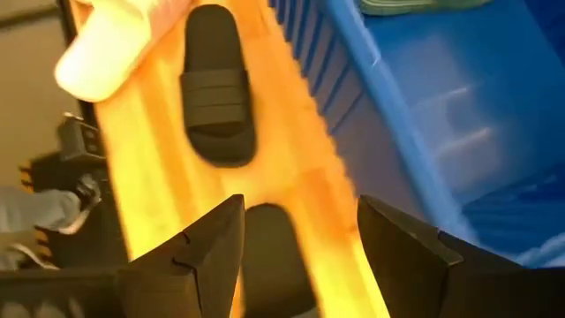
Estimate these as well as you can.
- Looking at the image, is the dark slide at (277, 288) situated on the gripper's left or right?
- left
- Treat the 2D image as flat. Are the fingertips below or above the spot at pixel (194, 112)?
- below
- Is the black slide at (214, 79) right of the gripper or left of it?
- left
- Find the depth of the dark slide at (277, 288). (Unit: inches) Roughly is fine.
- 13 inches
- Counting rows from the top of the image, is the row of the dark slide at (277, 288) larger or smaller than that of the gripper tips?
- larger
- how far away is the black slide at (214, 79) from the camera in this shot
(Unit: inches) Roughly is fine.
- 14 inches
